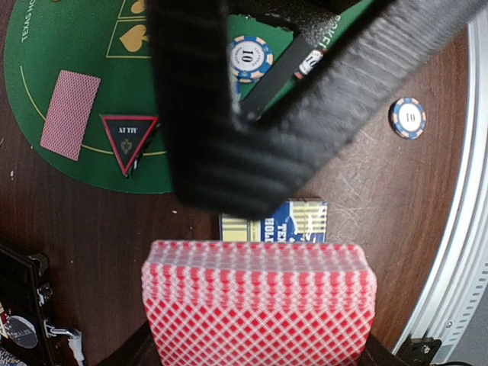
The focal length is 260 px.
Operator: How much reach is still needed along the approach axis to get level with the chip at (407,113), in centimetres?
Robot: 15.8
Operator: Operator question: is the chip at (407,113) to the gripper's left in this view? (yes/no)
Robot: no
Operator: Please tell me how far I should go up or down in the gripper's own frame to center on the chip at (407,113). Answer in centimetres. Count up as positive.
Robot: 6.8
